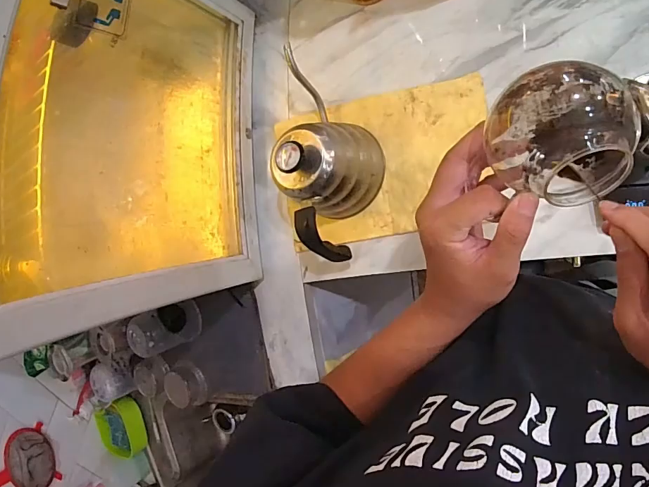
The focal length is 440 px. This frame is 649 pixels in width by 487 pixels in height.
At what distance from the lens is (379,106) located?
59.1 cm

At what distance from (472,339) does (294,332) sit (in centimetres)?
37.7

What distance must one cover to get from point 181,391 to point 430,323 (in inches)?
18.88

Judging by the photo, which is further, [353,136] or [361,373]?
[353,136]

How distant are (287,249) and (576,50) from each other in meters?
0.502

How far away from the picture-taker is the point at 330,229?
0.628 m

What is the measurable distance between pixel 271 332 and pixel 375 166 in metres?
0.305

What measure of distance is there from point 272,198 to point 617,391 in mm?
550

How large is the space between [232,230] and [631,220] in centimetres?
51.9

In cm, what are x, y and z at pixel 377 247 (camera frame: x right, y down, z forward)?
(7.4, 0.6, 60.8)

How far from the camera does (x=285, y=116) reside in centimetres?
65.9

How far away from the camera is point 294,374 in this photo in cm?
67.1

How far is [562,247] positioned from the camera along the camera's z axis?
50.7 cm

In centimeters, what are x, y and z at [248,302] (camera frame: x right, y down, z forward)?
(-12.4, 8.9, 68.9)

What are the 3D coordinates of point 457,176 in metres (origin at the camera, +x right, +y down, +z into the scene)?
(0.093, -0.049, 0.299)

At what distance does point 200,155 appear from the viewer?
1.828 feet

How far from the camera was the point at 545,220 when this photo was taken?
20.02 inches

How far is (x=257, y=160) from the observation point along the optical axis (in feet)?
2.234

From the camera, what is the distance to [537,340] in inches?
11.52
